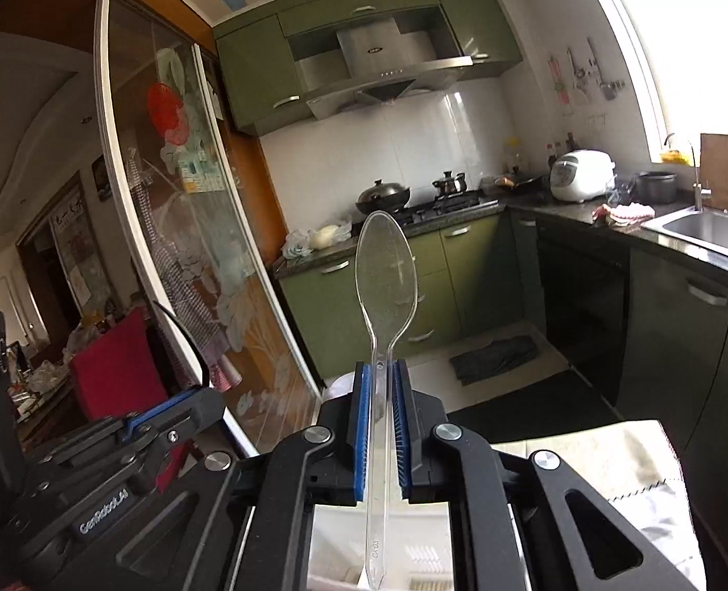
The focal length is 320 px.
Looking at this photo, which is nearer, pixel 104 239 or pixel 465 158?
pixel 465 158

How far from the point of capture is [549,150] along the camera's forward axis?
1.515m

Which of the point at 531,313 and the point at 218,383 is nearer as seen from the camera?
the point at 218,383

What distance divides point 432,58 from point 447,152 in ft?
2.291

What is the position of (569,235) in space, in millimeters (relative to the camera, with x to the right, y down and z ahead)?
(764, -226, 998)

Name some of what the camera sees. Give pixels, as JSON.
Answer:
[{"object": "clear plastic spoon", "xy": [385, 275]}]

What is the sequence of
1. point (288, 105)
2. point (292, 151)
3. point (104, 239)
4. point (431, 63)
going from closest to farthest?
1. point (431, 63)
2. point (288, 105)
3. point (292, 151)
4. point (104, 239)

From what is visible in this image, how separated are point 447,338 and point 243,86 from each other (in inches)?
73.45

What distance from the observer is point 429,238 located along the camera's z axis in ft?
5.122

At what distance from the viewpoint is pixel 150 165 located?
30.79 inches

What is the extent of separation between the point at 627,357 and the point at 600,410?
331 millimetres

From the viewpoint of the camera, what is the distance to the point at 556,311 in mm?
1288

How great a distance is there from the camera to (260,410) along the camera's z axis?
3.624 ft

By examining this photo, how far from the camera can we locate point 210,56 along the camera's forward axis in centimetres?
126.7

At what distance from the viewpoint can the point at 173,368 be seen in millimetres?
1105

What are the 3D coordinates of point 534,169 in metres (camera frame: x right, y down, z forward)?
(1.066, -0.797, 1.686)

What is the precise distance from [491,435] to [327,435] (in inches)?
51.64

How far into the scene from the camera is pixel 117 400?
72.7cm
